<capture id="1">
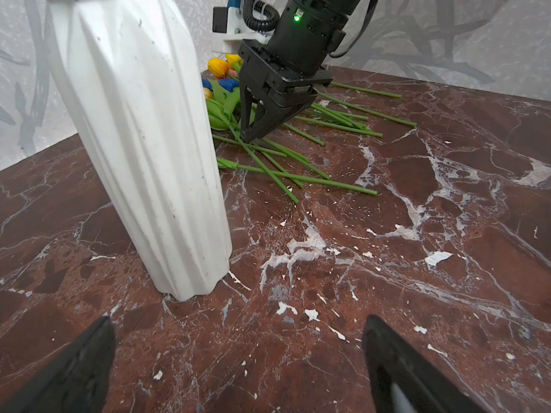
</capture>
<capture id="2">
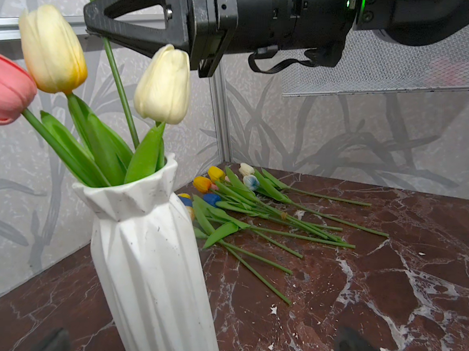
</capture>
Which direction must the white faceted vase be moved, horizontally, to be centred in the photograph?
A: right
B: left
A

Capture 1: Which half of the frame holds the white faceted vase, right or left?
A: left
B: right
A

